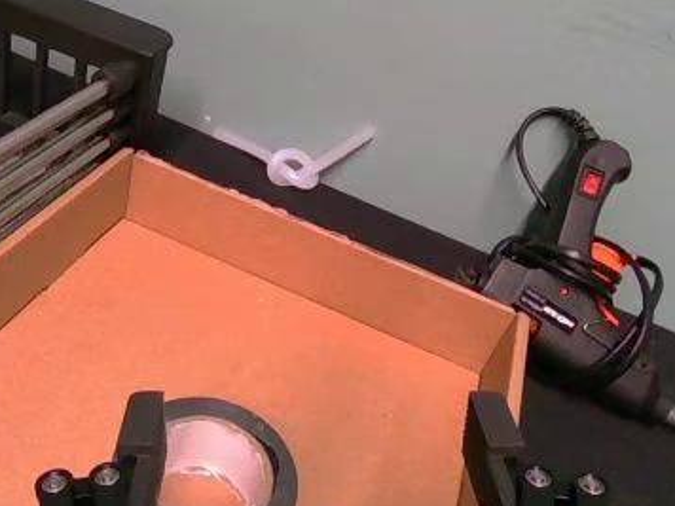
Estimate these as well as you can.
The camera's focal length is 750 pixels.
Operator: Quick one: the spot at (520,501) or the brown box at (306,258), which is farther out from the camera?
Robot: The brown box at (306,258) is more distant.
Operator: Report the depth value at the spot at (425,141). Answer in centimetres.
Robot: Somewhere near 40.7 cm.
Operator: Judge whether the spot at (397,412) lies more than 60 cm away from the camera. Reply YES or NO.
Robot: NO
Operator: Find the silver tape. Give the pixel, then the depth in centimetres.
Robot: (220,478), 26.7 cm
